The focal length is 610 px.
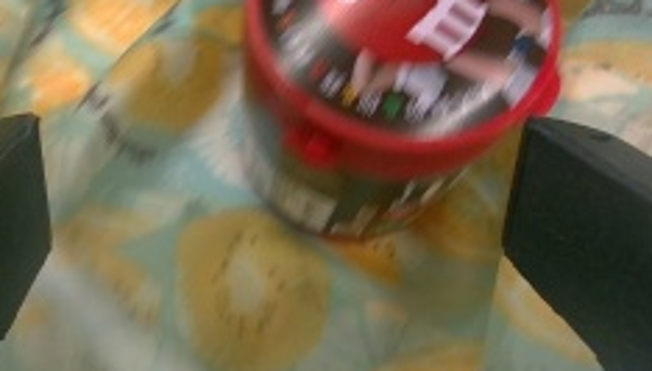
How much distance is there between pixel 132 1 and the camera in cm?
19.5

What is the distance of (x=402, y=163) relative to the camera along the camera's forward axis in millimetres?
123

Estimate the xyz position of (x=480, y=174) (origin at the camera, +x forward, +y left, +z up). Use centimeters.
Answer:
(19.4, -4.6, 0.4)

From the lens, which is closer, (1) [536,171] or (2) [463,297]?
(1) [536,171]

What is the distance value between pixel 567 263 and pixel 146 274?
0.091 meters

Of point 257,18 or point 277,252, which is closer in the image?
point 257,18

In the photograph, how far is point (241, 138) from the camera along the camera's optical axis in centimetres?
19.0

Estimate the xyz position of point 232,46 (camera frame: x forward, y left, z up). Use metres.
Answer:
(0.191, 0.030, 0.045)

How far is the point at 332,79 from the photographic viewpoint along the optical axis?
4.69 inches

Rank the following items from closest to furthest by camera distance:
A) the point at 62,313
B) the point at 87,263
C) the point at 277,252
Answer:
the point at 62,313
the point at 87,263
the point at 277,252

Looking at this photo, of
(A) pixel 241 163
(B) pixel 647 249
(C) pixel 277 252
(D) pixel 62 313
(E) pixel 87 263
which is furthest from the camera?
(A) pixel 241 163

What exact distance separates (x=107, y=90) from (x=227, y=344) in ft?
0.247

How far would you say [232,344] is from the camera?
148 millimetres

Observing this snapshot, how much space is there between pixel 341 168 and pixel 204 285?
4.7cm

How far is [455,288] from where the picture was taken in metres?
0.177

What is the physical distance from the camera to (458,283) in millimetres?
178

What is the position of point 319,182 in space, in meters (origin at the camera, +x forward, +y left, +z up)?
(0.136, 0.002, 0.001)

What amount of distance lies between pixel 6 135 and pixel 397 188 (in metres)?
0.080

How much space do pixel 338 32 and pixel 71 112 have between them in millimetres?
81

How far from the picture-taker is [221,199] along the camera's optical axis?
7.14 inches

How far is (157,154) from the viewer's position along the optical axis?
0.180 metres

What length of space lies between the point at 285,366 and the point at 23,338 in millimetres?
66

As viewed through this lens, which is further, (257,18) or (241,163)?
(241,163)
